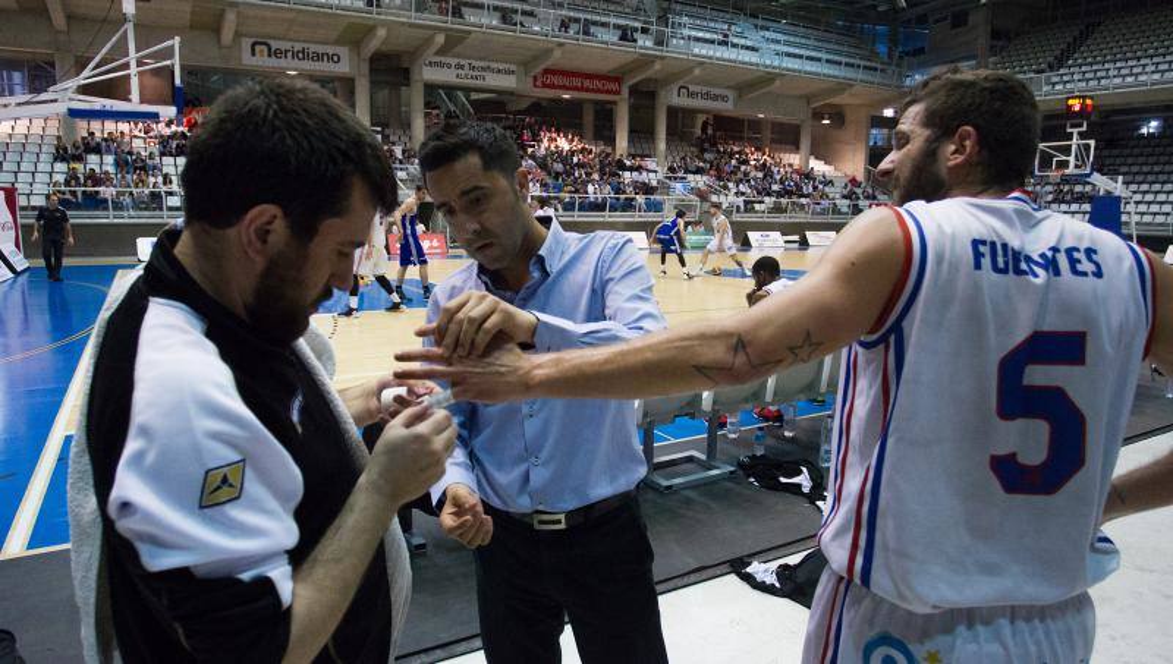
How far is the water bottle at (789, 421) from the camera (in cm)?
630.9
